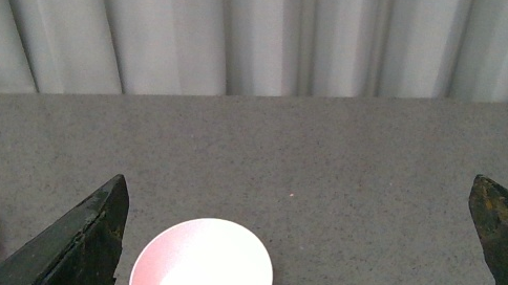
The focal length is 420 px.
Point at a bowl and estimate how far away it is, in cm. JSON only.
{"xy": [200, 278], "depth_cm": 41.2}
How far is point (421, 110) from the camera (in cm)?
66.8
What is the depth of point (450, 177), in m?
0.532
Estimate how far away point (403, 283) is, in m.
0.404
